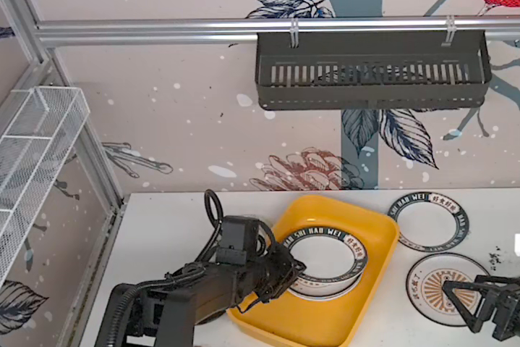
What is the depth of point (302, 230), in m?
1.11
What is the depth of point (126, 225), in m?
1.21
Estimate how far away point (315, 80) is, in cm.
106.7
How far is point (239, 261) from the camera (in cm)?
83.4
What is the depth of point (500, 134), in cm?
115.4
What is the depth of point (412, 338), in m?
0.99
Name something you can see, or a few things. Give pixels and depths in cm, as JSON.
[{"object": "white wire mesh shelf", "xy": [52, 116], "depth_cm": 93.9}, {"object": "black hanging wire basket", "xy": [448, 68], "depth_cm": 95.4}]
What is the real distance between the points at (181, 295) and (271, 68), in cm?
53.0
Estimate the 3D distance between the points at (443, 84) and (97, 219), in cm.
83.7
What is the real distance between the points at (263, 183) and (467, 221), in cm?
48.1
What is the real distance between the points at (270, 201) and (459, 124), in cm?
45.2
